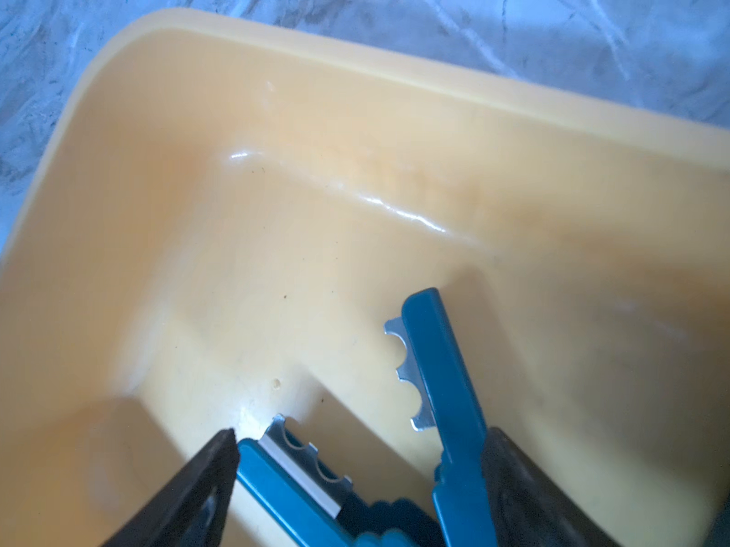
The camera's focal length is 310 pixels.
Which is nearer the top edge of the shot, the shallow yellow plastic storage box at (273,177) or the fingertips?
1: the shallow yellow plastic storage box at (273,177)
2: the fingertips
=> 1
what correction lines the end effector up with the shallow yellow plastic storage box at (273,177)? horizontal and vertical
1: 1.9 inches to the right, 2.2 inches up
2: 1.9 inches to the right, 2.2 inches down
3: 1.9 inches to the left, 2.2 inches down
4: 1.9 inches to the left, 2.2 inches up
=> 4
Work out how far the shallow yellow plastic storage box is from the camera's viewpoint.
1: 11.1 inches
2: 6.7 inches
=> 2
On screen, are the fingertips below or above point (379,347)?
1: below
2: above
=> 1
